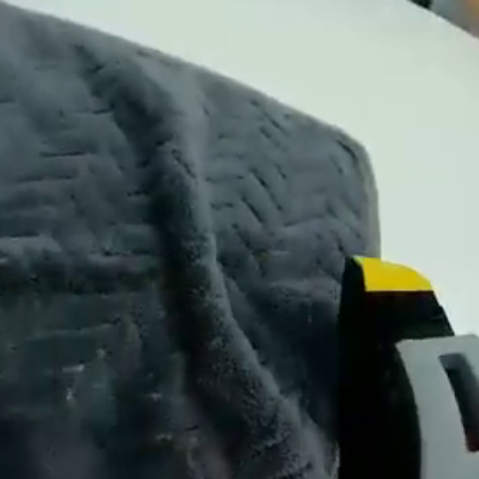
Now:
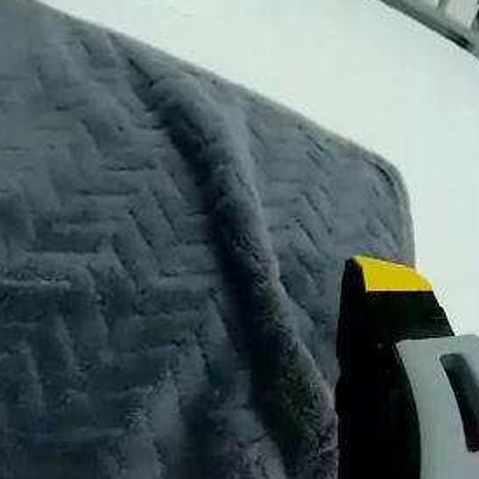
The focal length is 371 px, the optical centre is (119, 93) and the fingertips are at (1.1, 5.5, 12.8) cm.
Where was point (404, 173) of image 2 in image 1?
[367, 147]
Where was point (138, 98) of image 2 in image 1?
[83, 84]
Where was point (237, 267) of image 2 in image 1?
[173, 245]
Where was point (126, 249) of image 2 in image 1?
[65, 232]
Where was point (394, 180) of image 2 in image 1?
[359, 156]
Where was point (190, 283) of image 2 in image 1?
[128, 262]
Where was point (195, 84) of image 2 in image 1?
[143, 66]
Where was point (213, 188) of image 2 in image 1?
[155, 169]
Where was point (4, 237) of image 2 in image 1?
out of view
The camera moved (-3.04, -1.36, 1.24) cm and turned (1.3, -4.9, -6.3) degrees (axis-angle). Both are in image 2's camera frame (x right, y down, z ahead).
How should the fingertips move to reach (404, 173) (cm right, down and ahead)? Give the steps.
In image 1: (367, 147)
Lens distortion: too large to triangulate
Depth by eye: about 21.6 cm
Right of the camera: about 21.8 cm
Down from the camera: about 6.1 cm
From the fingertips = (right, down, depth) - fingertips = (21.8, 6.1, 21.6) - (1.1, 5.5, 12.8) = (20.7, 0.6, 8.8) cm
If I closed now, would that point be between the fingertips? no
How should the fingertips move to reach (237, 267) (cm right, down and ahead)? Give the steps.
In image 1: (173, 245)
Lens distortion: too large to triangulate
Depth by eye: about 13.6 cm
Right of the camera: about 4.9 cm
Down from the camera: about 7.2 cm
From the fingertips = (right, down, depth) - fingertips = (4.9, 7.2, 13.6) - (1.1, 5.5, 12.8) = (3.8, 1.7, 0.8) cm
If I closed now, would that point be between the fingertips? maybe
